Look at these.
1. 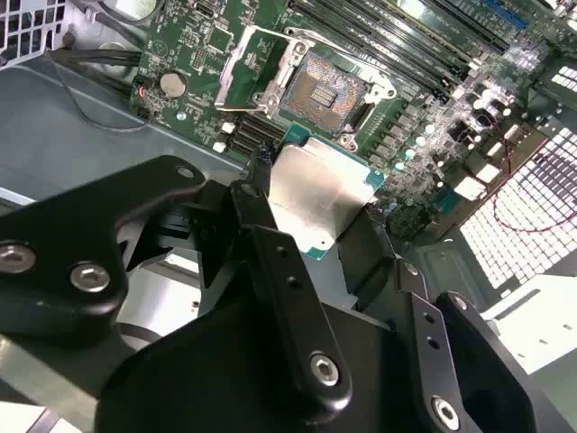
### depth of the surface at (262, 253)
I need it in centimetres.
9 cm

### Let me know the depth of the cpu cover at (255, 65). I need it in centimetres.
28 cm

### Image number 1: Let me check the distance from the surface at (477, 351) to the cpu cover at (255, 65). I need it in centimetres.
26 cm

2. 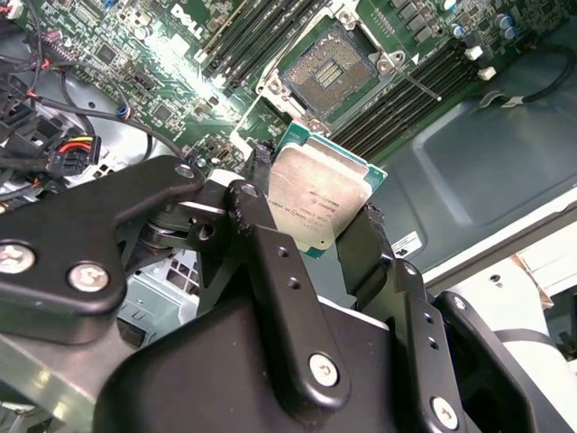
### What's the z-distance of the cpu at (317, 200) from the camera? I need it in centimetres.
15 cm

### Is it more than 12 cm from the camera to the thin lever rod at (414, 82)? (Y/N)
Y

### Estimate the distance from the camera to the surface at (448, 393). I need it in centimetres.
7 cm

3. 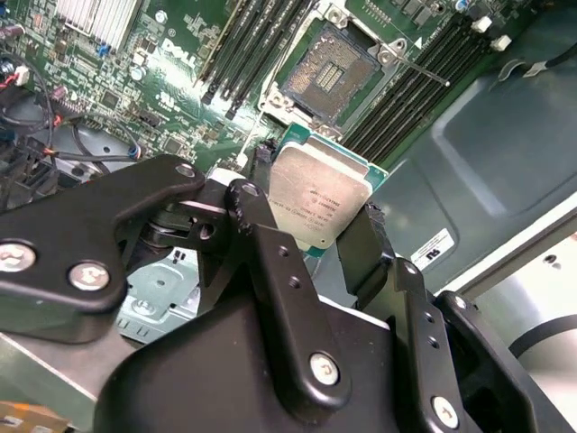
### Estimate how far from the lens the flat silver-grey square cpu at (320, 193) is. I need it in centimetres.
15 cm

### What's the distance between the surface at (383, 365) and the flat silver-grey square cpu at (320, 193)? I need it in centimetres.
8 cm

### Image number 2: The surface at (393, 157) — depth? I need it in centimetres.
31 cm

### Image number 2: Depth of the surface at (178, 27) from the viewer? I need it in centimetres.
26 cm

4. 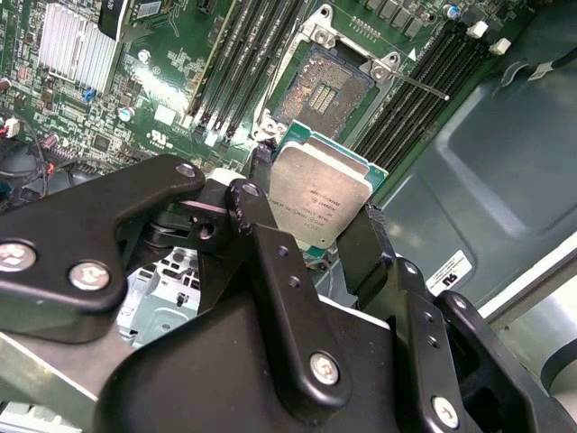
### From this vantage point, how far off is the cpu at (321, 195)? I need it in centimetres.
15 cm

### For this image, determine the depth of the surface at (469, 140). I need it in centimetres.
24 cm

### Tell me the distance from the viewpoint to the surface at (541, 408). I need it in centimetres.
9 cm

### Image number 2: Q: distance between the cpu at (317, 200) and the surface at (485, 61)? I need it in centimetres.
20 cm

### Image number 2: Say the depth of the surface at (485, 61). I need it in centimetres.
26 cm

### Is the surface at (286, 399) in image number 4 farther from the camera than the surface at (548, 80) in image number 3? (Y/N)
N

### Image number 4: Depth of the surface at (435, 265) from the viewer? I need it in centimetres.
22 cm

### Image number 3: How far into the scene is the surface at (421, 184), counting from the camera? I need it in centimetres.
27 cm

